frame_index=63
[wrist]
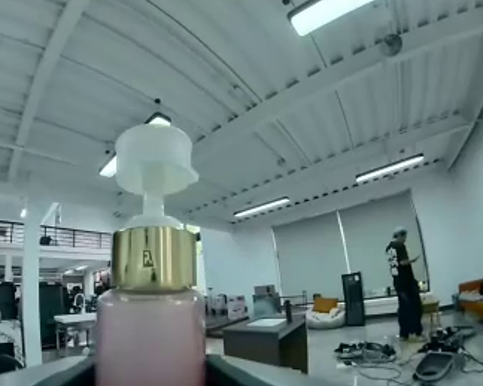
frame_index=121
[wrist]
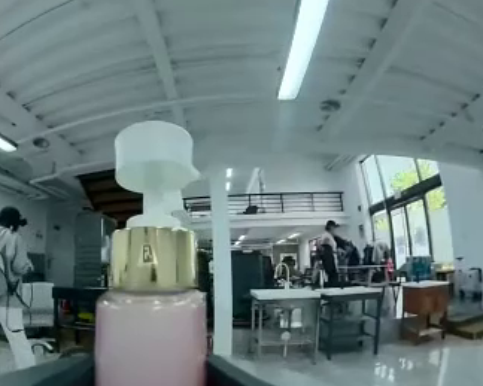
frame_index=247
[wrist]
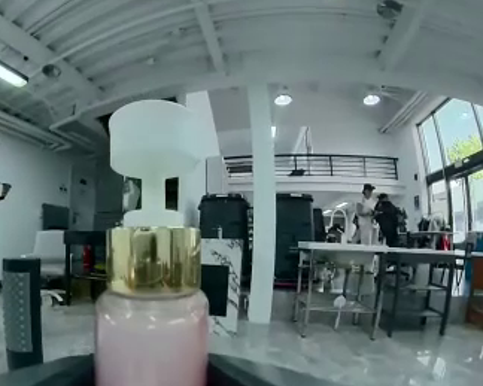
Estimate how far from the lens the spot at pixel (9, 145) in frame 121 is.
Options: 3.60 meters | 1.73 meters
1.73 meters
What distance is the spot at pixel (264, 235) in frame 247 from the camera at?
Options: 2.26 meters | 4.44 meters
2.26 meters
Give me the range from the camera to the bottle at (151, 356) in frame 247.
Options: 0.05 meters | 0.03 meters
0.05 meters
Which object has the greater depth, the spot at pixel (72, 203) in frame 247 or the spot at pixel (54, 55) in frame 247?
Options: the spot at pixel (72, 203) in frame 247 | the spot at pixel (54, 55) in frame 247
the spot at pixel (72, 203) in frame 247
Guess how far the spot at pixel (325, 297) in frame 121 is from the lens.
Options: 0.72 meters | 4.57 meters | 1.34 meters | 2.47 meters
2.47 meters
